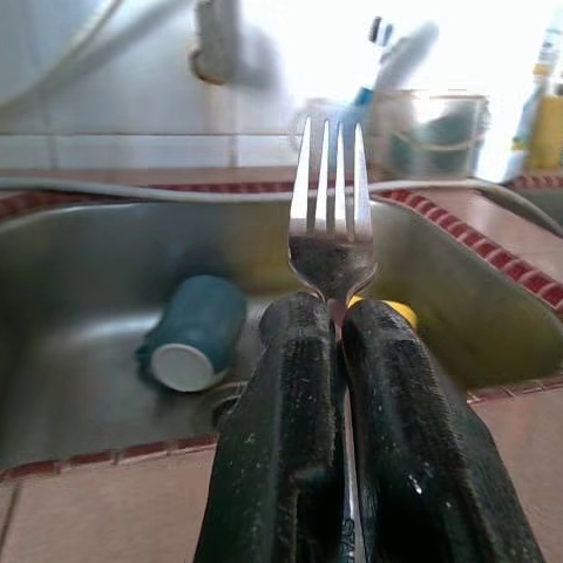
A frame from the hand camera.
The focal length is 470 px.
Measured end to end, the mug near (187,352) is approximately 4.4 in.
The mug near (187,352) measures 2.9 in across.
